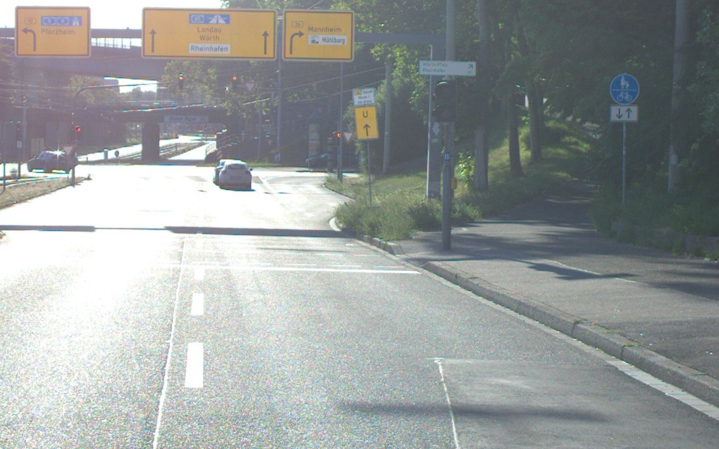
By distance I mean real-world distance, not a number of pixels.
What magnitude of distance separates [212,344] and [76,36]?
1862 inches

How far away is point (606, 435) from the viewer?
10.8 metres

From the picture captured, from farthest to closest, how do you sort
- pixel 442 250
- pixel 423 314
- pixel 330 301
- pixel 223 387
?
pixel 442 250
pixel 330 301
pixel 423 314
pixel 223 387

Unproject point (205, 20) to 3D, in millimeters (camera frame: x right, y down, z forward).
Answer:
(-5147, -6788, 61645)

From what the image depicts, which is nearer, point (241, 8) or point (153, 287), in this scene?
point (153, 287)

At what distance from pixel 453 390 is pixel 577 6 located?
2652cm

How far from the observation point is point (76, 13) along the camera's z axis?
201 ft

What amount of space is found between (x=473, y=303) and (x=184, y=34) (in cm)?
4188

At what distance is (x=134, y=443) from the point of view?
986 centimetres

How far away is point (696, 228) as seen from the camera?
2915cm

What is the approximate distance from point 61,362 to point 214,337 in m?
2.40

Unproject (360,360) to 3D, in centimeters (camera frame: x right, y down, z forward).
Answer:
(1, 105, 1443)

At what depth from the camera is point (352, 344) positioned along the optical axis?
15.7 metres

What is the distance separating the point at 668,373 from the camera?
14.0m

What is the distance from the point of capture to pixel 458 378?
13327mm

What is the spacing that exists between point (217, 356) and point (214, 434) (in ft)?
13.8

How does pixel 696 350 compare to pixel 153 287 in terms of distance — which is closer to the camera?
pixel 696 350

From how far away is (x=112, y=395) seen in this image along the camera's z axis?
38.7 ft

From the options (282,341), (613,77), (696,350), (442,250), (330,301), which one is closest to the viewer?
(696,350)

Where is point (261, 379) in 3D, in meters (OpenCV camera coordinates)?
(-0.68, 1.07, 12.89)

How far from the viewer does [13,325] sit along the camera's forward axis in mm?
16518

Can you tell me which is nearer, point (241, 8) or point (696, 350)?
point (696, 350)

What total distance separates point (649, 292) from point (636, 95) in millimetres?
16513
